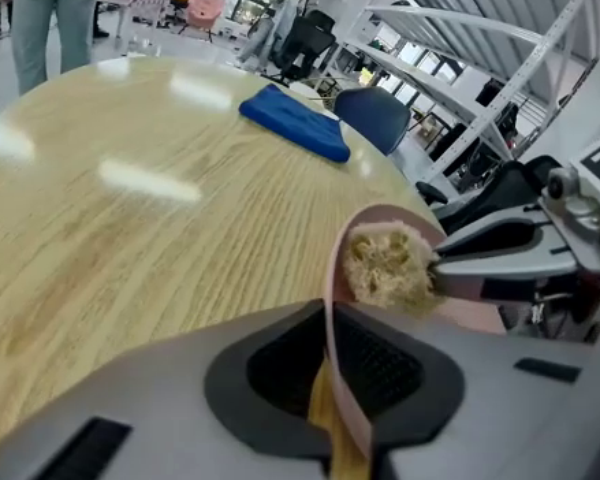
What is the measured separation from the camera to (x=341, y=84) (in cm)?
157.9

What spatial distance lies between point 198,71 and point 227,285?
32.1 cm

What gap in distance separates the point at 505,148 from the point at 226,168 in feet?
4.203

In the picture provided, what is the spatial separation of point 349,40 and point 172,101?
7.857ft

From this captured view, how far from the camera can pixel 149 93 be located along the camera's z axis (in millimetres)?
167

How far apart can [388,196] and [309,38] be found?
253.1 centimetres

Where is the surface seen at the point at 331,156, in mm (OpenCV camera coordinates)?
(41, -112, 259)

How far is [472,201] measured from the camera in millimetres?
851

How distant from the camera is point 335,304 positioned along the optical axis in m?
0.114

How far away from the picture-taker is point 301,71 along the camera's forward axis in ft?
6.569

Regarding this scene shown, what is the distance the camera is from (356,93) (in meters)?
0.921

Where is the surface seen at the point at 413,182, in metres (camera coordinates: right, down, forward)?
(0.539, -0.262, 0.864)

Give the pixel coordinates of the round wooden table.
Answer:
(96, 248)

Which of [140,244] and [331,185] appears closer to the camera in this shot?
[140,244]

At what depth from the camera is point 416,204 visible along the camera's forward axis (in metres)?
0.327

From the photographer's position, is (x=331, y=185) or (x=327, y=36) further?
(x=327, y=36)

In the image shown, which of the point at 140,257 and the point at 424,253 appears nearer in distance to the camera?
the point at 140,257

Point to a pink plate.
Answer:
[338, 289]

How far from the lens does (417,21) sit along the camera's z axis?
0.882 m
